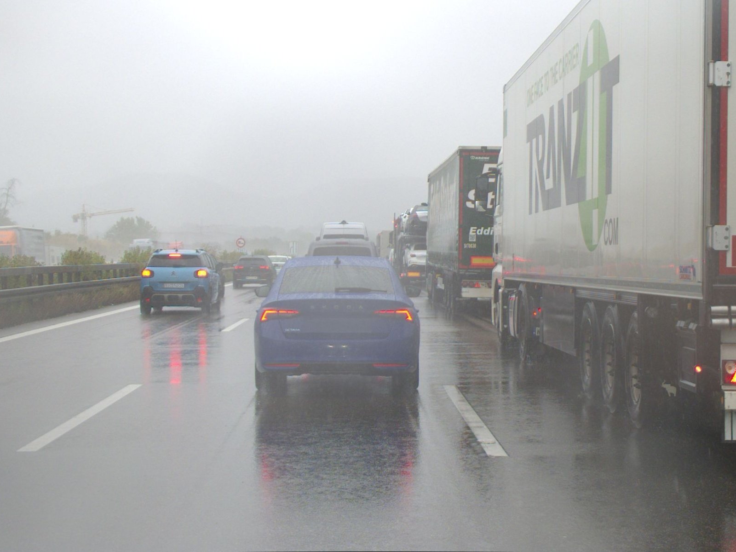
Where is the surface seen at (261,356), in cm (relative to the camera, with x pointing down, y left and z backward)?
(79, 106, -1571)

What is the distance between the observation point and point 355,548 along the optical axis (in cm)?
1560

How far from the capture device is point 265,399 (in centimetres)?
1578

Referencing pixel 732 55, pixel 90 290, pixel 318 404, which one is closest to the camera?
pixel 732 55

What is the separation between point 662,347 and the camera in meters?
10.2

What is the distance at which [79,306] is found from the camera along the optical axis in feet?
126

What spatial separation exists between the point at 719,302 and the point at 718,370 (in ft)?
1.40

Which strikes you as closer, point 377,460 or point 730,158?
point 730,158

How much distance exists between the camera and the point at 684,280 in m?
10.1

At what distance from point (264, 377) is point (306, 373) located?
1.37ft

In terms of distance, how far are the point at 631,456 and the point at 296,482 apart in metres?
6.31

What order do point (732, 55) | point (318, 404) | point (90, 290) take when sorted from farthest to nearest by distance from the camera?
1. point (90, 290)
2. point (318, 404)
3. point (732, 55)

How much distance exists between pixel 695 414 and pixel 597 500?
82cm

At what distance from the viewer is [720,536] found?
988cm

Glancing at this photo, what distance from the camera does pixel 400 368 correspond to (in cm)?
1582

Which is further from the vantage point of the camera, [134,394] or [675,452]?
[134,394]

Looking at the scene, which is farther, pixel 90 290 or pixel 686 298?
pixel 90 290

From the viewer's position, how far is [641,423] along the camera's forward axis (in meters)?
10.1

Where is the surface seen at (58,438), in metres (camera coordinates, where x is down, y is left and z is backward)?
(1.31, 2.51, -12.77)

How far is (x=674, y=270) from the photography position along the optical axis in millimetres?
10092

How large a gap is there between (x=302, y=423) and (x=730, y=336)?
6561 millimetres

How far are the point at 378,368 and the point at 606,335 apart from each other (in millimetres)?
5789

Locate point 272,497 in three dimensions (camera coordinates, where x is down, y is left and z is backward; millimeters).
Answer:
(2182, 948, -15605)
